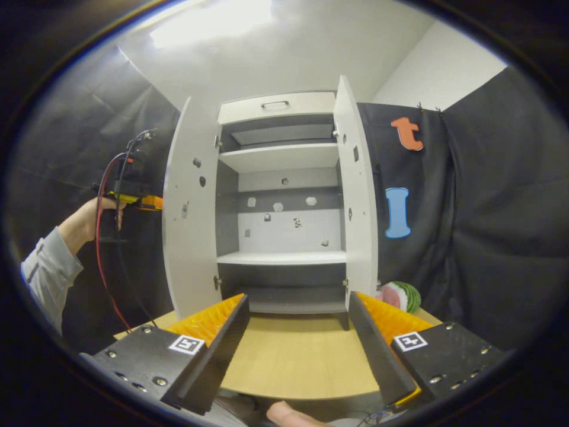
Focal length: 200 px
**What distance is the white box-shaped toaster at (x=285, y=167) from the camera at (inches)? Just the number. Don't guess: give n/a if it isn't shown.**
n/a

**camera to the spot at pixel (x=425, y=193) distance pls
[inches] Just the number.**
33.9

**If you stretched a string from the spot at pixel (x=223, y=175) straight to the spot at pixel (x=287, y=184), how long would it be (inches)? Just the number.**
12.6

